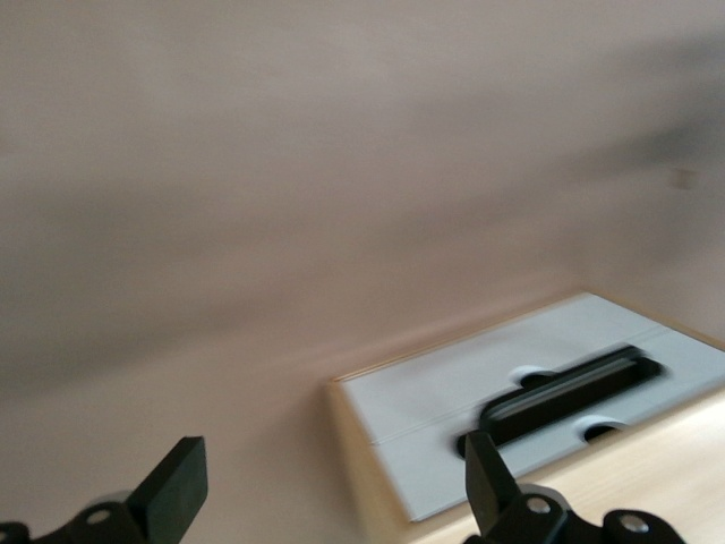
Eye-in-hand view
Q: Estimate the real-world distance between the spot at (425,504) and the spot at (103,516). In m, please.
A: 0.237 m
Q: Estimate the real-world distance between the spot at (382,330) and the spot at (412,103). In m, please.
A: 0.223 m
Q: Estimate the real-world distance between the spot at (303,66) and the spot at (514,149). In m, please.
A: 0.228 m
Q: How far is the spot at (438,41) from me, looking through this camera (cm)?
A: 38.7 cm
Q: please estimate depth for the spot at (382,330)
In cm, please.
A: 46.0 cm
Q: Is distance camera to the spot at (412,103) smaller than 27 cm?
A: no
